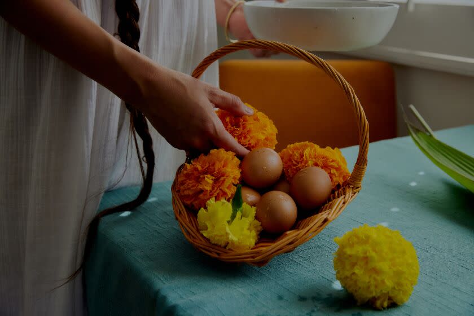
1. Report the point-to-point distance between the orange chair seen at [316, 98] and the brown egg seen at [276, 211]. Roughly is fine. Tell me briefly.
That's roughly 77 cm.
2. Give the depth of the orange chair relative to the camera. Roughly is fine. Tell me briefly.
I'd say 154 cm.
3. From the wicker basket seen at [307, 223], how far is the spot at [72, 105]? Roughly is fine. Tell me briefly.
Close to 34 cm.
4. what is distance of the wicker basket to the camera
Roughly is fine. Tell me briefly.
Maybe 81 cm.
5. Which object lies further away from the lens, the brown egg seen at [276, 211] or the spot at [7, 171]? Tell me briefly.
The spot at [7, 171] is farther.
